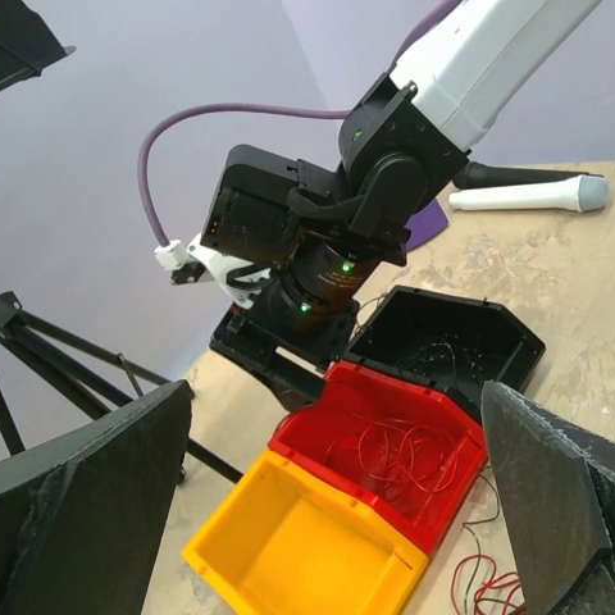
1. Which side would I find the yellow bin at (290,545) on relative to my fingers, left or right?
left
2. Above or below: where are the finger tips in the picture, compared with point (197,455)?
above
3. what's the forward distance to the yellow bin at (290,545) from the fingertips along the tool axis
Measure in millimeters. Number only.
76
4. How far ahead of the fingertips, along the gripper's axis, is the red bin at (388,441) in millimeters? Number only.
173
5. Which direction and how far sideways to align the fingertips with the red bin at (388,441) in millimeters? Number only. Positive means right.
38
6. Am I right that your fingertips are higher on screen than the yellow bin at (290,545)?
yes
